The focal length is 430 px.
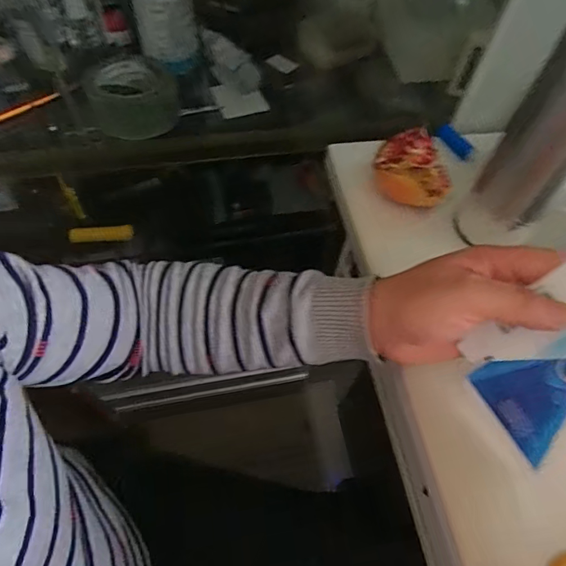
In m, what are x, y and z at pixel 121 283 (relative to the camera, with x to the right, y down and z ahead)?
(-0.124, 0.001, 0.335)

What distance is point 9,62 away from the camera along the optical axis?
1.859 feet

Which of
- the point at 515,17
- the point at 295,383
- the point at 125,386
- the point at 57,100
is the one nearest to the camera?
the point at 515,17

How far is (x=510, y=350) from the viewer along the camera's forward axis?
28.2 centimetres

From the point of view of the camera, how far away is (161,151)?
0.510 meters

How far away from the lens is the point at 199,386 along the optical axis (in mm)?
981

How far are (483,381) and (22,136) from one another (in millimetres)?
541

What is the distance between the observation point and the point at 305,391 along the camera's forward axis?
1070 millimetres

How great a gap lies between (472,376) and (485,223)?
0.464ft

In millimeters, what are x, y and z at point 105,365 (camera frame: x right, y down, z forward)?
(-135, 63, 332)

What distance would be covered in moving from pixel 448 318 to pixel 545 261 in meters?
0.070

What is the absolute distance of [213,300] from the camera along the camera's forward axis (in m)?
0.336

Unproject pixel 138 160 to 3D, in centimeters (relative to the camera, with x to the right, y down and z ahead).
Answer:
(-17.1, -14.5, 51.3)

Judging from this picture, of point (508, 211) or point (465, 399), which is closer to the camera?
point (465, 399)

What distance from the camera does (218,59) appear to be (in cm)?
58.6

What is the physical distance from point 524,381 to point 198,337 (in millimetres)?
233

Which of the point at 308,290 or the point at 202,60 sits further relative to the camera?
the point at 202,60

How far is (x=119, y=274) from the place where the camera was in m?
0.341

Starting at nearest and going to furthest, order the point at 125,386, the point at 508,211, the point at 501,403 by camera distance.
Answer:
the point at 501,403
the point at 508,211
the point at 125,386

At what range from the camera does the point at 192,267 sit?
1.188 feet

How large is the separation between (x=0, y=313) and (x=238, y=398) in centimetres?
82.5

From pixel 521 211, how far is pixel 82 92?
19.29 inches

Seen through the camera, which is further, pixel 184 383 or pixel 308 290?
pixel 184 383
